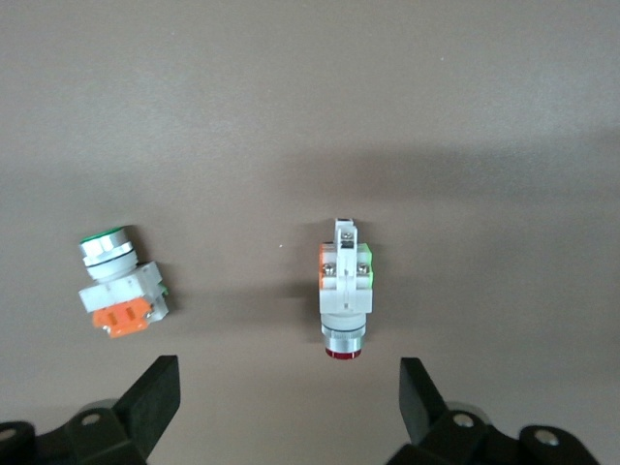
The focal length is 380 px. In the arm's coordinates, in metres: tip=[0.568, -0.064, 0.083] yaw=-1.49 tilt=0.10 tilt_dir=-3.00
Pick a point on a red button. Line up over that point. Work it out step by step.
Red button: pixel (345, 291)
Going straight down, the gripper lands at: (297, 303)
Offset right in the image ≈ 0.030 m
Offset up in the image ≈ 0.021 m
Image right, in the arm's axes = (cos(yaw), sin(yaw)) = (cos(-1.49), sin(-1.49)) = (0.081, -0.997)
Image up, in the arm's axes = (-sin(yaw), cos(yaw)) = (0.997, 0.081)
Move = offset right * image right + offset up * image up = 0.030 * (0.081, -0.997) + 0.021 * (0.997, 0.081) = (0.023, -0.028) m
Target = tip + move = (0.568, -0.064) + (0.023, -0.028) = (0.591, -0.092) m
Distance to move = sqrt(0.023^2 + (-0.028)^2) = 0.036 m
Lined up to begin with (within 0.02 m)? 0.036 >= 0.02, so no
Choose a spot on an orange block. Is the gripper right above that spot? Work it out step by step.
Orange block: pixel (123, 317)
Going straight down, the gripper lands at: (297, 303)
Offset right in the image ≈ -0.104 m
Offset up in the image ≈ 0.004 m
Image right, in the arm's axes = (cos(yaw), sin(yaw)) = (cos(-1.49), sin(-1.49)) = (0.081, -0.997)
Image up, in the arm's axes = (-sin(yaw), cos(yaw)) = (0.997, 0.081)
Move = offset right * image right + offset up * image up = -0.104 * (0.081, -0.997) + 0.004 * (0.997, 0.081) = (-0.004, 0.104) m
Target = tip + move = (0.568, -0.064) + (-0.004, 0.104) = (0.564, 0.040) m
Distance to move = sqrt((-0.004)^2 + 0.104^2) = 0.104 m
Lined up (within 0.02 m)? 0.104 >= 0.02, so no
